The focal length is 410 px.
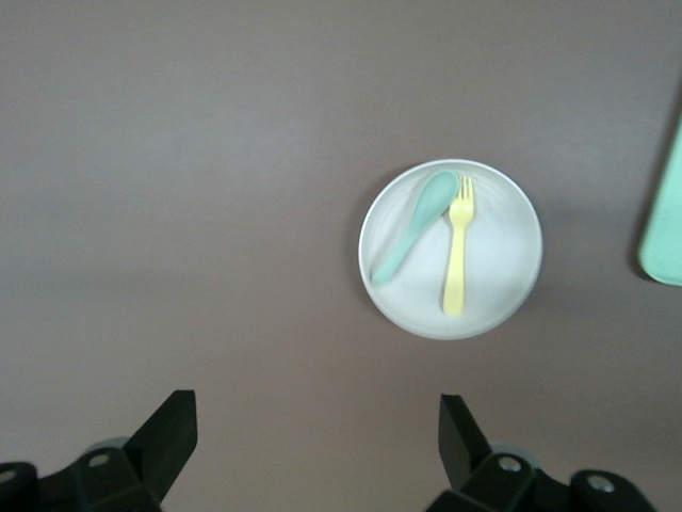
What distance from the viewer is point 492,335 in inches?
18.71

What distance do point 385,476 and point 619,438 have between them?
0.28m

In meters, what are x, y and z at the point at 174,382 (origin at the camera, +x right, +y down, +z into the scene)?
(-0.210, 0.150, 0.508)

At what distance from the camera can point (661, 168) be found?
43.8cm

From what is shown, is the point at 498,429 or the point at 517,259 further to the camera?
the point at 498,429

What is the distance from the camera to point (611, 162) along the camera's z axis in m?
0.44

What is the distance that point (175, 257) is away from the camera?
482 millimetres

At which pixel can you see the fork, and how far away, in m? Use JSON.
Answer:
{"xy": [457, 261], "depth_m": 0.459}

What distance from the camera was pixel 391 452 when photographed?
503 mm

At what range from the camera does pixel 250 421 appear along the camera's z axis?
1.672ft

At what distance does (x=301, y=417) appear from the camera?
1.655 feet

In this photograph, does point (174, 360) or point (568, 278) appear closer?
point (568, 278)

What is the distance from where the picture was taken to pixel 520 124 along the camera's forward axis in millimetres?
438

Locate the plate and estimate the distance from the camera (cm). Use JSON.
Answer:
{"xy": [501, 272], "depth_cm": 45.9}

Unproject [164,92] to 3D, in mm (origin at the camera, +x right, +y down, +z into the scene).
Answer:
(-198, -185, 452)

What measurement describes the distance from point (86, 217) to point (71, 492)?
46.3cm

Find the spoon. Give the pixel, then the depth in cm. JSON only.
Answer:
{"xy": [415, 226], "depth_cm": 44.6}

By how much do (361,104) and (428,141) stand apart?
83 millimetres

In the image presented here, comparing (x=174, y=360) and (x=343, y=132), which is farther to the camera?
(x=174, y=360)

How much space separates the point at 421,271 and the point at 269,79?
0.878ft
